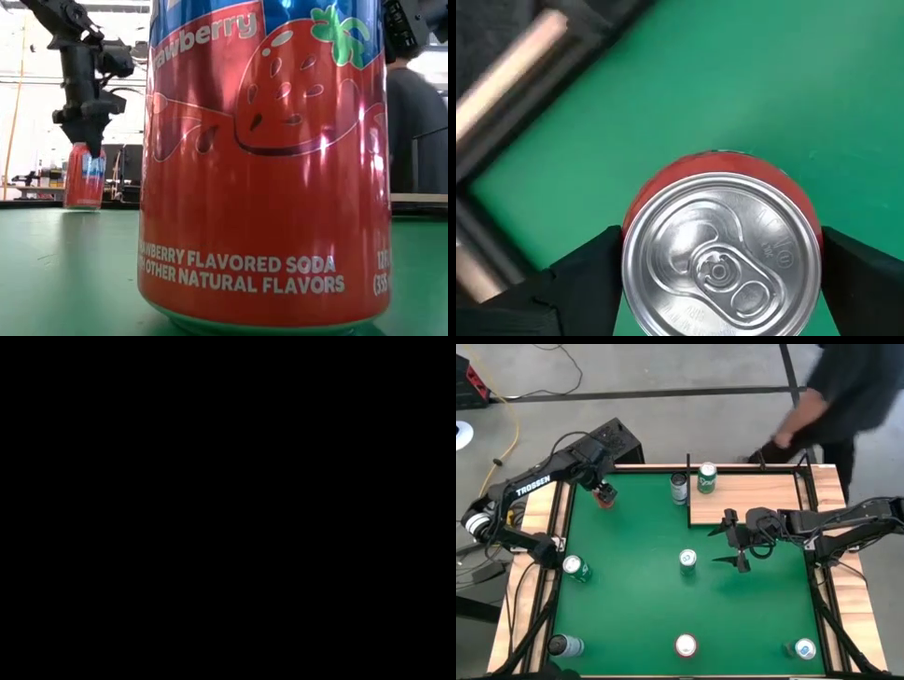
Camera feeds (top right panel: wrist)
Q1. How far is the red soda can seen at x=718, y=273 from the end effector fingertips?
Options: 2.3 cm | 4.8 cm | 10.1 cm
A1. 2.3 cm

